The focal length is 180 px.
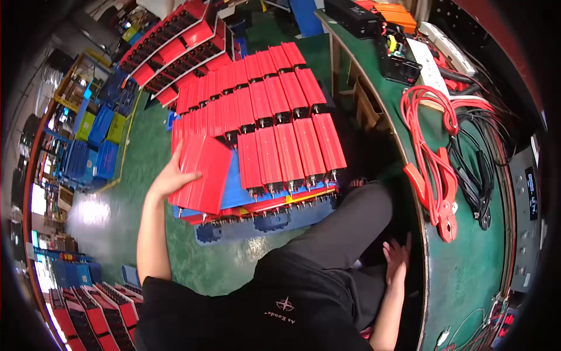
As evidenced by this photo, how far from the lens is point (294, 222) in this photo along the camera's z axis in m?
0.981

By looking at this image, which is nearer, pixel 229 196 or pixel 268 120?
pixel 268 120

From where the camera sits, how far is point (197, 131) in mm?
697

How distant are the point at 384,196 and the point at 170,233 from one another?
63.35 inches

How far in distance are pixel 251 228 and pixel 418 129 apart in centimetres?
106.5

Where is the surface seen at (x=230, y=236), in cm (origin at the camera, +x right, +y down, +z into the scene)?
(-31.3, 39.1, 113.0)

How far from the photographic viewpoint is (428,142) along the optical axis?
30.0cm

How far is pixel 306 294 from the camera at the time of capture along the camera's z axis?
0.328m

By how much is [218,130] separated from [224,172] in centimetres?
22.6

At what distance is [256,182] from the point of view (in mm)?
590

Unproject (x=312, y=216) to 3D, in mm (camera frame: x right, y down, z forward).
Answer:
(191, 206, 946)

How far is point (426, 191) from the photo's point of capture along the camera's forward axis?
0.276 meters

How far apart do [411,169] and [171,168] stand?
54.5 cm

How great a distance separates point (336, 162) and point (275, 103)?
0.314 metres

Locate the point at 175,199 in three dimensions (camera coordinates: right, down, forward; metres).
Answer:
(-0.266, 0.057, 0.417)

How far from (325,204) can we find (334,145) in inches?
19.02

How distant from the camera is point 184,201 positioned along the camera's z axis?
0.416 meters

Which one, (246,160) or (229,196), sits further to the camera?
(229,196)

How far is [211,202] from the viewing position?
0.486 meters

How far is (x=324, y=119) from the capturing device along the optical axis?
568mm
